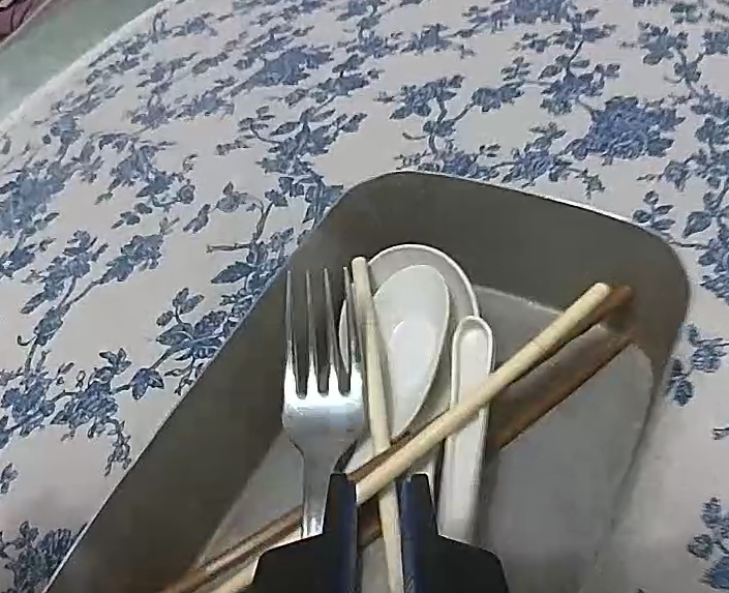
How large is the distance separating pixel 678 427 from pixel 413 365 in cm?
9.5

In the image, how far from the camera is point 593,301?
0.186 meters

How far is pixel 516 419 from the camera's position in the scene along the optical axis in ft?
0.685

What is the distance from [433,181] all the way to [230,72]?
0.893 ft

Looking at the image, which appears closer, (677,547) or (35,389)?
(677,547)

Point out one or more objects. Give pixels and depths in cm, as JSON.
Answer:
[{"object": "metal fork", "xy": [321, 408], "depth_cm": 19.3}]

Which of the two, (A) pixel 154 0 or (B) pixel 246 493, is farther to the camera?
(A) pixel 154 0

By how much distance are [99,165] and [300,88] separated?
13.9 cm

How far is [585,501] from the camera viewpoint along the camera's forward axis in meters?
0.186

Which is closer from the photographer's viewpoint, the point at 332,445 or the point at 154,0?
the point at 332,445

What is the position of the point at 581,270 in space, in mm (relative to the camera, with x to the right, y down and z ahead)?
(75, -10, 213)

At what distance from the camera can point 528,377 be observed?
218mm

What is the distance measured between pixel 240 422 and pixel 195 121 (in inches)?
10.07

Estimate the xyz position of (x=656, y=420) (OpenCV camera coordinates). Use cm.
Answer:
(10.0, 4.2, 20.0)

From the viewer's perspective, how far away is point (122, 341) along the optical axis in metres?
0.276

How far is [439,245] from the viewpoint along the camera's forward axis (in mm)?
236

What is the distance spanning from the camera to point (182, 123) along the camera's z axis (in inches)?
15.58

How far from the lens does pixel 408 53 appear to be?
39.9cm
